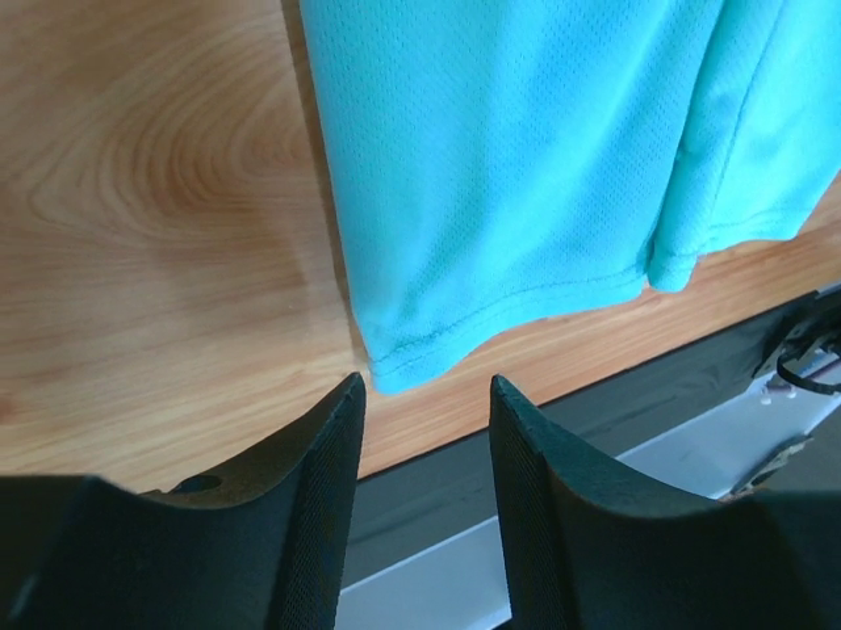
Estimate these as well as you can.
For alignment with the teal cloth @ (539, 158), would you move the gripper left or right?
Right.
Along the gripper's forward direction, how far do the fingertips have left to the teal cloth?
0.047m.
